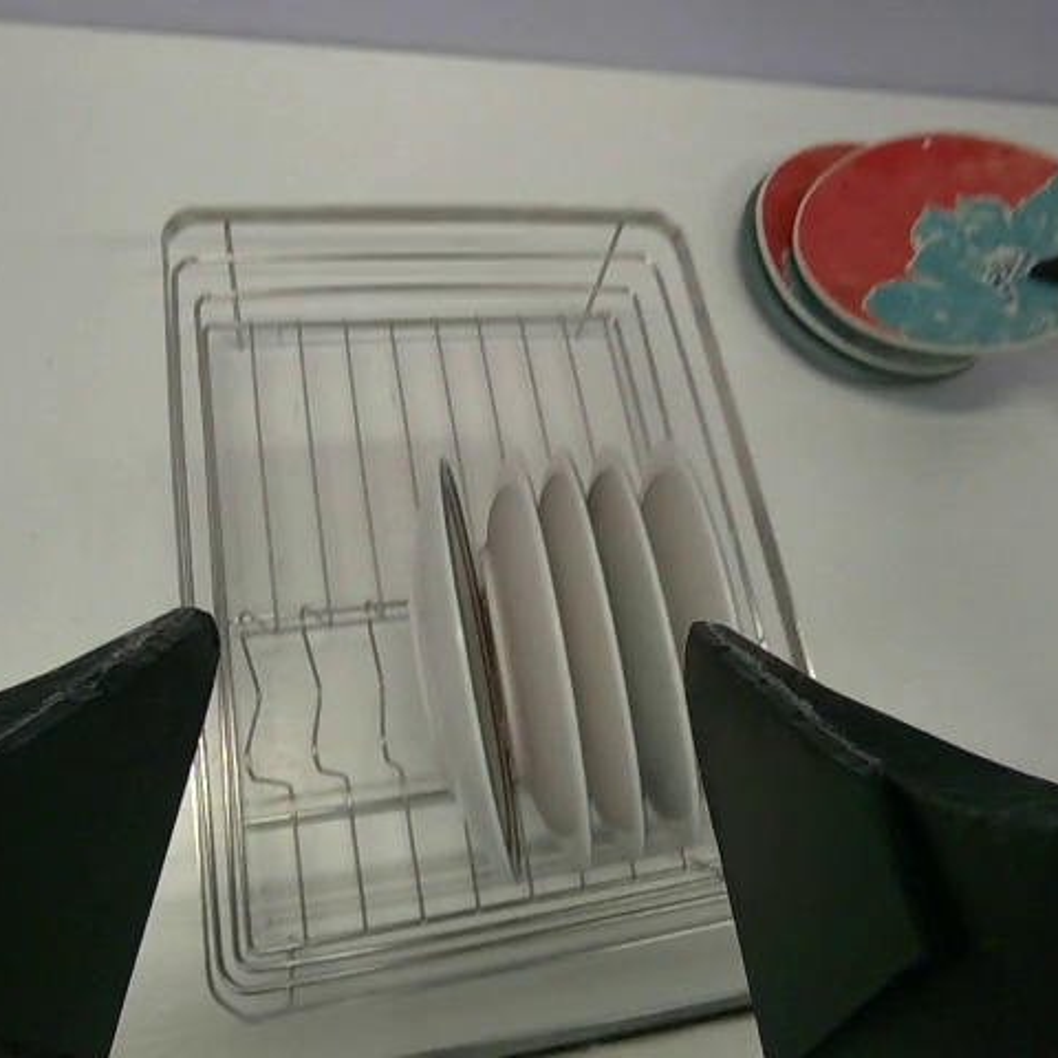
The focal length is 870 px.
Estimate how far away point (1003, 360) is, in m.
0.70
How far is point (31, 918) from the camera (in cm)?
9.1
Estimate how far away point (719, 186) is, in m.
0.70
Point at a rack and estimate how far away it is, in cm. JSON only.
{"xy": [351, 347], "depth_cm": 57.7}
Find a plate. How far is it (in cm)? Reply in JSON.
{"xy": [585, 616], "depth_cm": 32.8}
